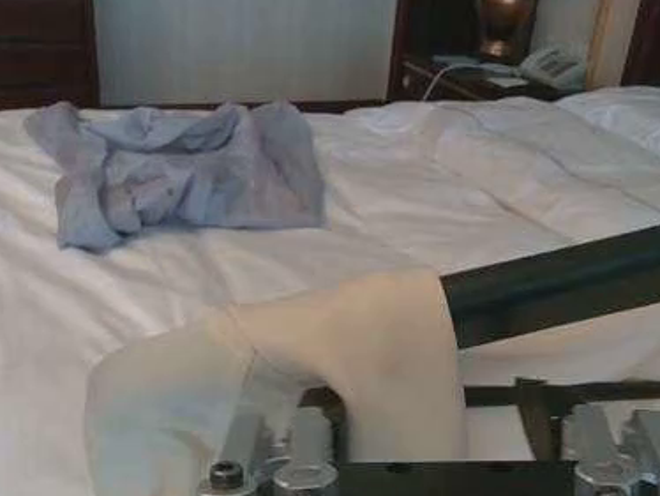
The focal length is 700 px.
Which is the far one, point (239, 75) or point (36, 389)? Format: JSON Answer: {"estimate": "point (239, 75)"}
What depth does the camera see point (484, 186) at? (Unit: m) Format: JSON Answer: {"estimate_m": 1.32}
Tell me the distance between the camera and point (225, 209). (Unit: m) Format: JSON Answer: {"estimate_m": 1.08}
Which one is closer to the lens, point (618, 173) or point (48, 442), in this image? Format: JSON Answer: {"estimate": "point (48, 442)"}
